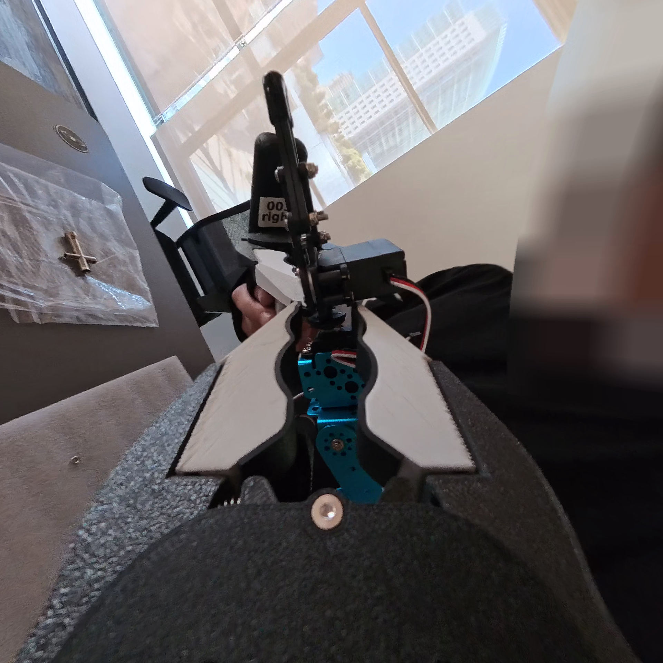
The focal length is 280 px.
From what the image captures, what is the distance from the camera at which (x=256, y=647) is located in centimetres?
3.7

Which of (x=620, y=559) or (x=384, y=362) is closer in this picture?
(x=384, y=362)

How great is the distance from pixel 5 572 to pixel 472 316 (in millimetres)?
429

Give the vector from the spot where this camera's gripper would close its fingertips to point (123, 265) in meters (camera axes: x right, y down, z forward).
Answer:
(-0.251, -0.066, 0.182)

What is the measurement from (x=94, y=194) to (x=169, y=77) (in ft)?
7.699

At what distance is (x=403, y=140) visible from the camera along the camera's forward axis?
1.551 meters

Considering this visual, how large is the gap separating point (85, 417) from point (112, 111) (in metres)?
2.749

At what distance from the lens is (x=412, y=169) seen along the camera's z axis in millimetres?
1429

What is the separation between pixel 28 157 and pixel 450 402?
0.462 meters

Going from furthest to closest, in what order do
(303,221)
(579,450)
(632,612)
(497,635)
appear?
(579,450), (632,612), (303,221), (497,635)

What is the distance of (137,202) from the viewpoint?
1.358 ft

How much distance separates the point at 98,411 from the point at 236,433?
248 millimetres

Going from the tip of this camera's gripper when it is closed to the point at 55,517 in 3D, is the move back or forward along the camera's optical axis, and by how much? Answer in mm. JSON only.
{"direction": "forward", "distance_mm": 35}

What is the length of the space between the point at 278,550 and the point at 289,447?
2.6cm

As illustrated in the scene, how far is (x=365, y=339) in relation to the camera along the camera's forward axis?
0.105 metres

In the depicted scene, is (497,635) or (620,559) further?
(620,559)

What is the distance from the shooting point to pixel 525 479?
0.200 feet

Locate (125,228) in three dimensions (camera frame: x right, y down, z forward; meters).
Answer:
(-0.269, -0.135, 0.364)

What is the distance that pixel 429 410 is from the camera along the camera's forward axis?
77 mm

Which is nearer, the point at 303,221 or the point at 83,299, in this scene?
the point at 303,221

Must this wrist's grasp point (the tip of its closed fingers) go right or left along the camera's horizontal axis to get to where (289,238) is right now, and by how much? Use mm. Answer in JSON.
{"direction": "left", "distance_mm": 40}

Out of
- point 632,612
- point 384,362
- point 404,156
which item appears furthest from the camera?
point 404,156

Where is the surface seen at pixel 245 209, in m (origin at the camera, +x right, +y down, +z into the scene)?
(-0.451, -0.641, 1.457)

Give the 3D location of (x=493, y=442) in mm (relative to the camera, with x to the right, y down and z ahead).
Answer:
(40, 27, 68)

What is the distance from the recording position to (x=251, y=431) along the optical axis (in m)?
0.071

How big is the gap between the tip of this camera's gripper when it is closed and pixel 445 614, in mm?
126

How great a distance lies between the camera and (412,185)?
1.430m
